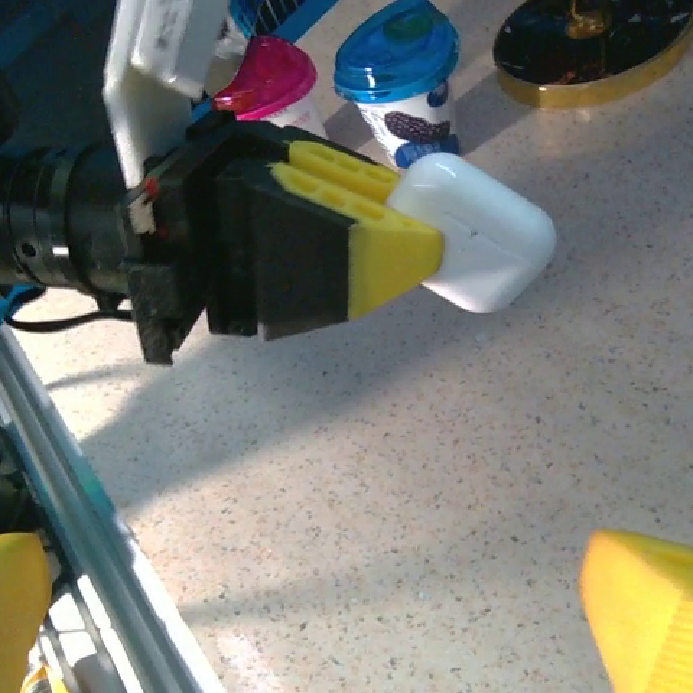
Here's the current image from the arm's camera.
What vertical jog, in the gripper's own frame, puts the fingertips in line with the blue-lidded cup? Reply in plain English. Around 8.0 centimetres up, I think.
What's the depth of the blue-lidded cup in this frame? Reply in plain English. I'd estimate 41.9 centimetres.
Q: lateral offset of the white container at pixel column 498, row 234 from the end effector's fingertips. Reply in plain English. From here, 6.5 centimetres right.
Based on the hand-eye camera, up or down to aim at the white container at pixel column 498, row 234? Reply in plain English. Should be up.
How far in the gripper's pointing direction does the white container at pixel column 498, row 234 lie beyond the fingertips? Reply in plain English. About 12.3 centimetres along the axis.
